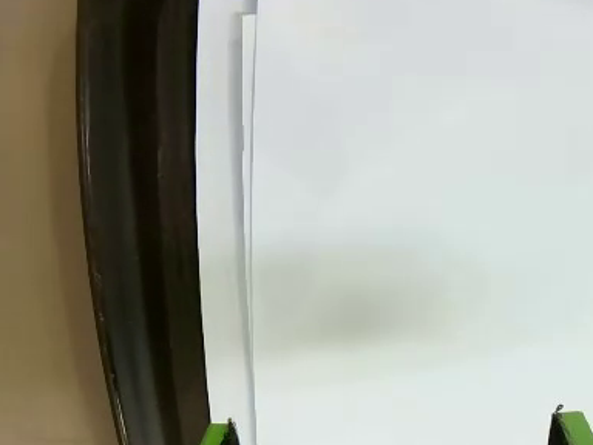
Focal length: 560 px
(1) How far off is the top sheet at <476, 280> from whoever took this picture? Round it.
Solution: 20 cm
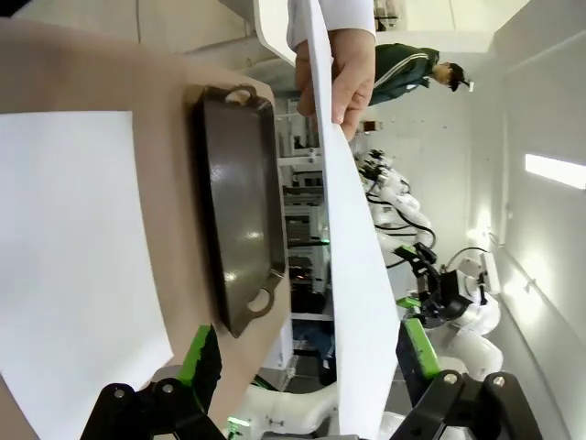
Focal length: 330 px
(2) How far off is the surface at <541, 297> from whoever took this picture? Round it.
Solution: 241 cm
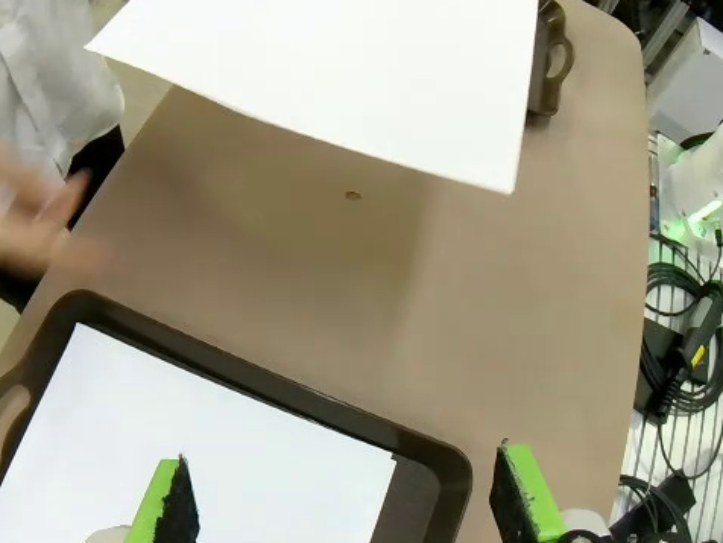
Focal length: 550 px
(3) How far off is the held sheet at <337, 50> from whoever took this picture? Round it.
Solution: 32 cm
